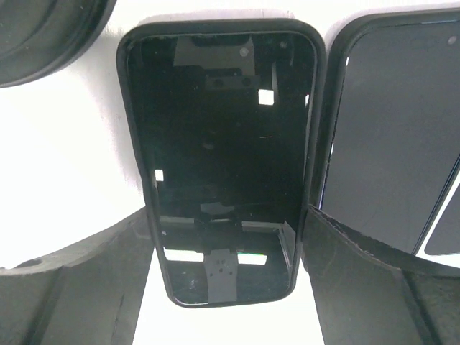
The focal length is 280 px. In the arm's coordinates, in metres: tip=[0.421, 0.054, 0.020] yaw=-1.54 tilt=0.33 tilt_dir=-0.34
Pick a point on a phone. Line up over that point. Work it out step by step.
Phone: pixel (222, 143)
Where the gripper would land: (228, 209)
Gap right in the image: about -0.004 m
Gap up in the image: about 0.043 m
Image right, in the arm's axes = (cos(yaw), sin(yaw)) = (cos(-1.54), sin(-1.54)) = (0.031, -1.000)
Image up, in the arm's axes = (-sin(yaw), cos(yaw)) = (1.000, 0.031)
Move = gap right * image right + gap up * image up = -0.004 * (0.031, -1.000) + 0.043 * (1.000, 0.031) = (0.043, 0.005) m
Goal = tip + move = (0.421, 0.054) + (0.043, 0.005) = (0.464, 0.059) m
Distance to move = sqrt(0.043^2 + 0.005^2) = 0.043 m
Lined up already (within 0.02 m)? 0.043 >= 0.02, so no
